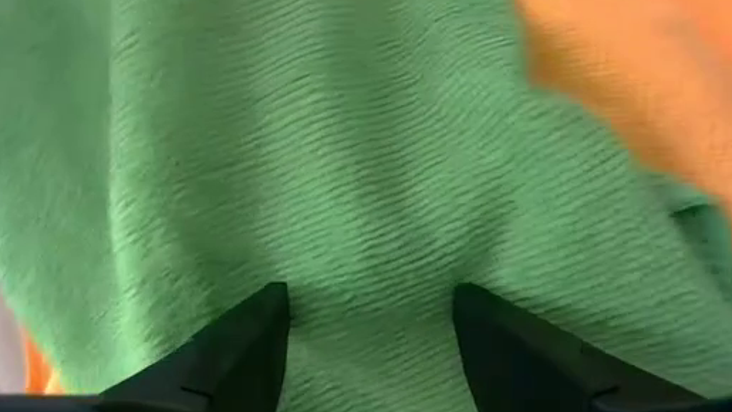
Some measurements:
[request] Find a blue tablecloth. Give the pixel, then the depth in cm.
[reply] There isn't a blue tablecloth in this view.
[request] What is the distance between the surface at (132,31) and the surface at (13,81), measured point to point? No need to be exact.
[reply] roughly 4cm
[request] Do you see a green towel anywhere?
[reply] yes
